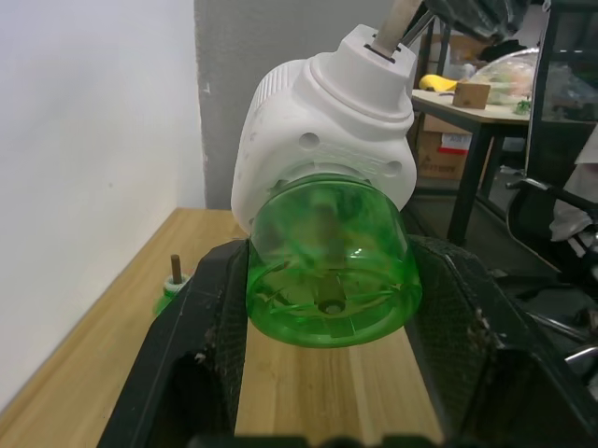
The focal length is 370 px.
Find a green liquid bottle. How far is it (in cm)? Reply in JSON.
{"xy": [333, 279], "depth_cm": 8.0}
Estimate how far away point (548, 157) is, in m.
0.925
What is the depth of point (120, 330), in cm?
31.1
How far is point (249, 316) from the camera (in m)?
0.089
